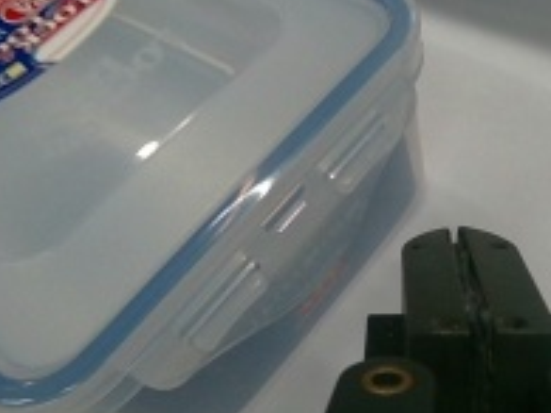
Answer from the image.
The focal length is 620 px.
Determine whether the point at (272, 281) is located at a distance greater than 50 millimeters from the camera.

yes

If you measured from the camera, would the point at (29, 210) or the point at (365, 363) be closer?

point at (365, 363)

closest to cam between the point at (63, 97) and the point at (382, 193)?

point at (63, 97)

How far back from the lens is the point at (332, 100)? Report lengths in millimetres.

129

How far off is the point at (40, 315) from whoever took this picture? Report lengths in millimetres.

120

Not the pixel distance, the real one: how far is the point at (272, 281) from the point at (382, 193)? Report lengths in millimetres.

80

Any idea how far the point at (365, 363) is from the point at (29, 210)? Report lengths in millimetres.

86

